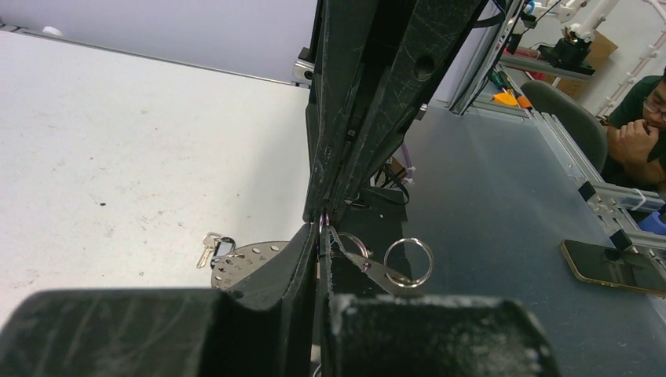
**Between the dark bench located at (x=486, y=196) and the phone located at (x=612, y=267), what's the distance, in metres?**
0.208 m.

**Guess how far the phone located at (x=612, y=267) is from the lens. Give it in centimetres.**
51.5 cm.

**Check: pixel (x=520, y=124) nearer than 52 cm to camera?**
Nope.

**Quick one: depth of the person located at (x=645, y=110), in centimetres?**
124.7 cm.

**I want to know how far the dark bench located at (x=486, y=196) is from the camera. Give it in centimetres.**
59.4 cm.

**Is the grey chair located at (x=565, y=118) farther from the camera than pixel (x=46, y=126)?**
Yep.

